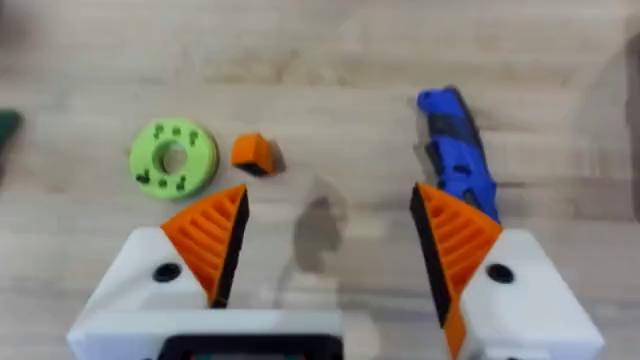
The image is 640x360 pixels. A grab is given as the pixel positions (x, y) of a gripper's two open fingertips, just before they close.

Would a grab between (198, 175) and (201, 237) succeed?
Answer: No

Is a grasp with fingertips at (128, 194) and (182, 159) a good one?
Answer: Yes

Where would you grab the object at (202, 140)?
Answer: [[178, 160], [199, 117]]

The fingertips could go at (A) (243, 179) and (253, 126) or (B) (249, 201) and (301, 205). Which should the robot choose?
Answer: A

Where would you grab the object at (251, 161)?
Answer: [[226, 155], [273, 149]]

